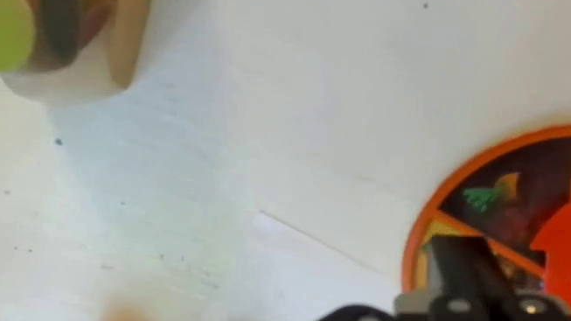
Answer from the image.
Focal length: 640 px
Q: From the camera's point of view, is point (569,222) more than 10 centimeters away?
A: yes
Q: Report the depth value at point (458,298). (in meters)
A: 0.126 meters
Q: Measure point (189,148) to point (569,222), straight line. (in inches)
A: 4.4 inches
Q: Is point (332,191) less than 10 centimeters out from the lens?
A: no
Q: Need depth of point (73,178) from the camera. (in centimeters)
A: 19.5 centimeters
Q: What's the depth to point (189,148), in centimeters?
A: 18.8 centimeters
